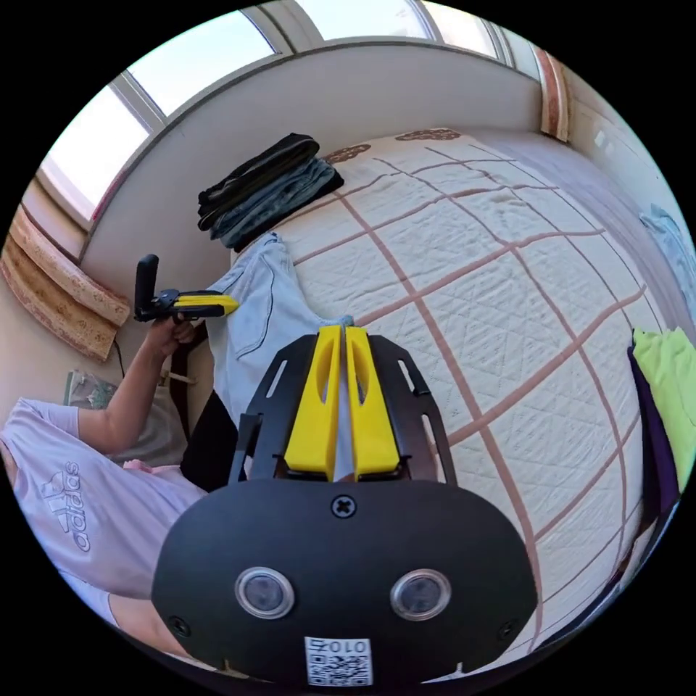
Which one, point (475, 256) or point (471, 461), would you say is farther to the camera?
point (475, 256)

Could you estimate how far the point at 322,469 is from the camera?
0.199 ft

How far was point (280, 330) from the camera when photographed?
279 millimetres

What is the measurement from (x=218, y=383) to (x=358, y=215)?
438 millimetres

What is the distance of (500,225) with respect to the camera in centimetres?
27.0

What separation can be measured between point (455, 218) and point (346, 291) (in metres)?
0.261

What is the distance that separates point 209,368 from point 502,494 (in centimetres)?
161.5

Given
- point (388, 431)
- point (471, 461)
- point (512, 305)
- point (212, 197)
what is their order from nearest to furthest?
1. point (388, 431)
2. point (471, 461)
3. point (512, 305)
4. point (212, 197)

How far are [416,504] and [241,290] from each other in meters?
0.412

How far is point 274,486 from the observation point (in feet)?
0.162

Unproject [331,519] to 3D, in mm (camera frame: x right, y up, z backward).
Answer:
(-5, -42, -43)

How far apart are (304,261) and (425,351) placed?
286mm

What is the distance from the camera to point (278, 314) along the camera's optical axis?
28.9 cm

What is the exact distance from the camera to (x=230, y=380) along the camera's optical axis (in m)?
0.293

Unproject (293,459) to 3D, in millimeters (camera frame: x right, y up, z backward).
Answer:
(-19, -34, -62)

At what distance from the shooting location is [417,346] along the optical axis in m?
0.250

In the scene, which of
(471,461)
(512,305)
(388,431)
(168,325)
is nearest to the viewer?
(388,431)

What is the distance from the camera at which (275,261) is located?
0.327 m

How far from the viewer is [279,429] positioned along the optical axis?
0.230 feet

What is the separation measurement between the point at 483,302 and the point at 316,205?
46.3 cm

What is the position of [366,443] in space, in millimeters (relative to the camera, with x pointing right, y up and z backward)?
(6, -30, -67)

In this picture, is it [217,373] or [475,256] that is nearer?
[475,256]

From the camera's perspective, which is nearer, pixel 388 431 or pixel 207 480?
pixel 388 431
